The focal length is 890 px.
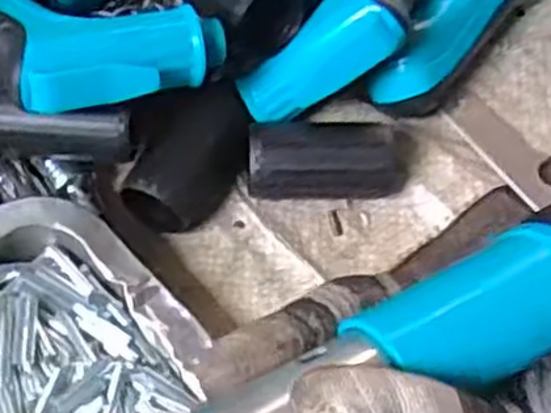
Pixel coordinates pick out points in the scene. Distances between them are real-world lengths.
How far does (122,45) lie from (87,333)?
4.66 inches

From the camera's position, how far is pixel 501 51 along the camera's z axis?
1.591 ft

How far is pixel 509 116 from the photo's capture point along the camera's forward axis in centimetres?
46.0

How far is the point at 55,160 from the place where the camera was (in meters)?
0.41

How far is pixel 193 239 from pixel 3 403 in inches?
4.51

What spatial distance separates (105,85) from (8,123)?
0.06 m

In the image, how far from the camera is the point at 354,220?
419mm

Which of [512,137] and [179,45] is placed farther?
[512,137]

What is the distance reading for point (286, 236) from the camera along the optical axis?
0.41 m

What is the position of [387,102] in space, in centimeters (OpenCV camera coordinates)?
(5.2, -4.9, 43.7)

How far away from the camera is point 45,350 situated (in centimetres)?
35.1

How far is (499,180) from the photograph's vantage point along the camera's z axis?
431mm

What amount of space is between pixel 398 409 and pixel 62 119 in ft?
0.79

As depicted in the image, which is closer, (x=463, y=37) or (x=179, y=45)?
(x=179, y=45)

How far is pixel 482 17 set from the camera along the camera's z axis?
44.9 cm

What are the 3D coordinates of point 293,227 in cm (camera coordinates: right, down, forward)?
(0.7, 1.0, 41.5)

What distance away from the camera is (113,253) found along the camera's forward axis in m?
0.37

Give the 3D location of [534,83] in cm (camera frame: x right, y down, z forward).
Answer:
(12.9, -6.2, 47.5)

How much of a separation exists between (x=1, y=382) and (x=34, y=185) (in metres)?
0.10

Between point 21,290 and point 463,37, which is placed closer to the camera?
point 21,290

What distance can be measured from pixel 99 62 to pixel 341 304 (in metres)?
0.17
